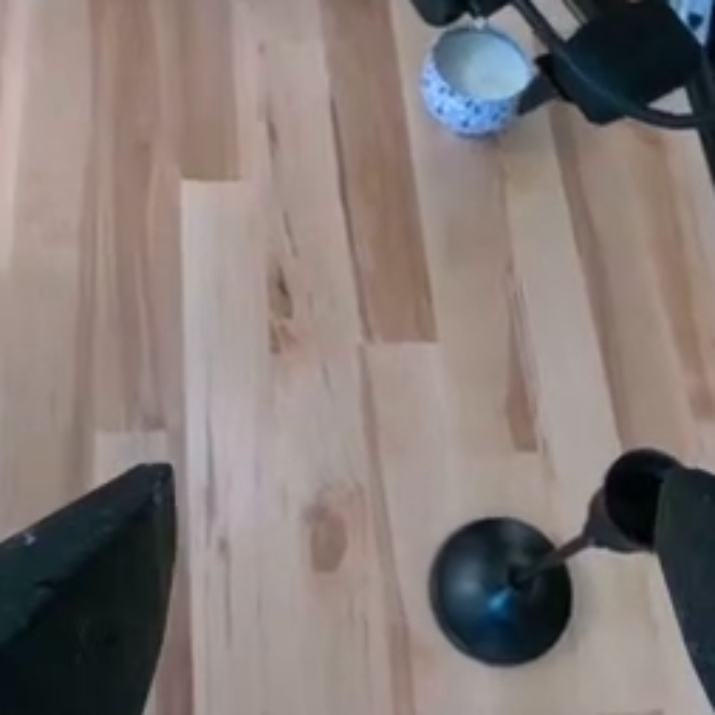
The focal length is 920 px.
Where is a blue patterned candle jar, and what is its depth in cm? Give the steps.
Location: (476, 72)
Endpoints: (452, 131), (496, 30)
Size in pixels = sqrt((496 - 452)^2 + (131 - 30)^2) = 110 px
Real size ≈ 6.7 cm
Depth = focal length * real size / size in pixels = 920 * 6.7 / 110 = 56.0 cm
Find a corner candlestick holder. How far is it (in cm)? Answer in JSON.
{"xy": [498, 580], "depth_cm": 42.0}
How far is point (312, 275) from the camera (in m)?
0.500
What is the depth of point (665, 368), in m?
0.502
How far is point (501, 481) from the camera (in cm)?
46.4
